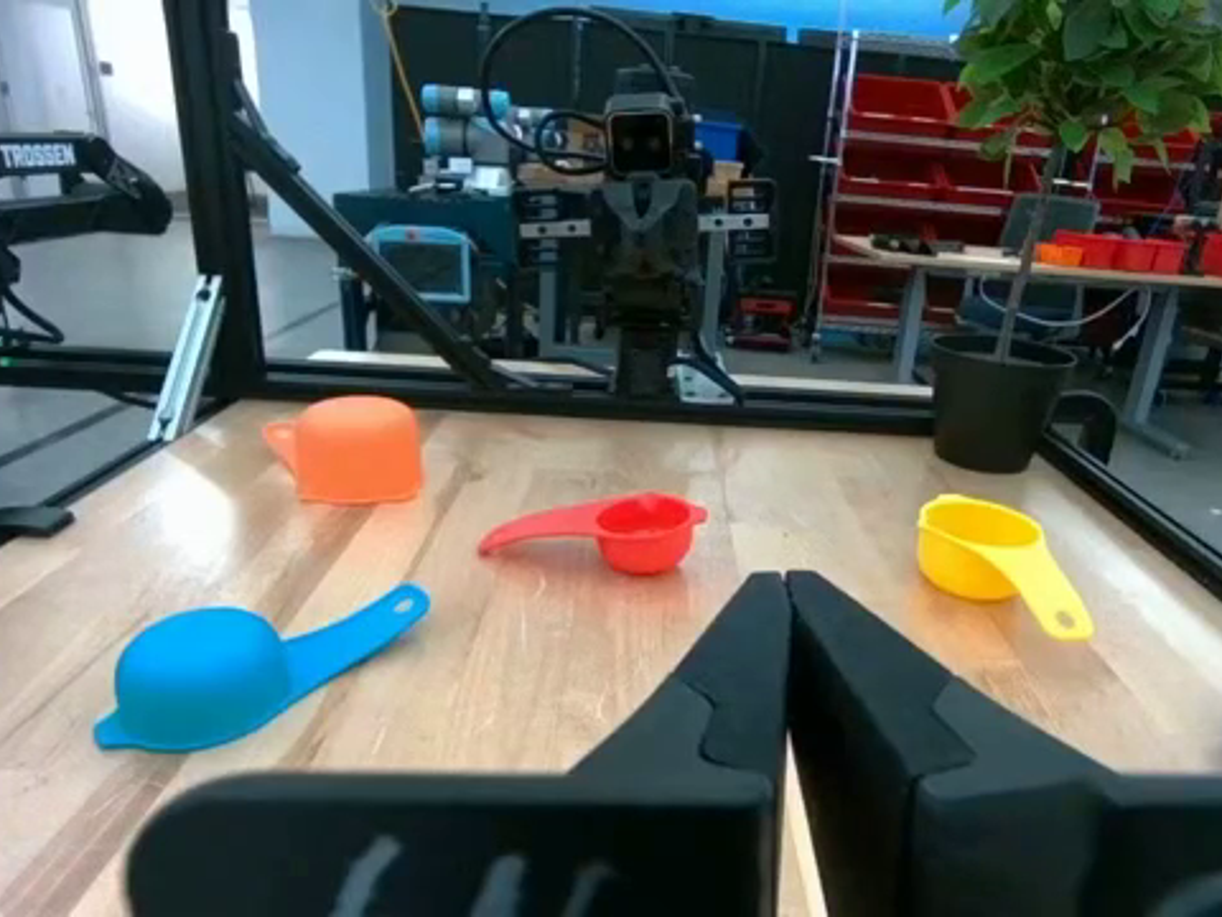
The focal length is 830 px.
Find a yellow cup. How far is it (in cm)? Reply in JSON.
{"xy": [986, 561], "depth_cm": 45.3}
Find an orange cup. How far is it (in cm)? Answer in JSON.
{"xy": [347, 449], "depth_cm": 51.9}
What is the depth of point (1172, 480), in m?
2.991
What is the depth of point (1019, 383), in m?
0.637
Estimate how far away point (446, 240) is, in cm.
250.0
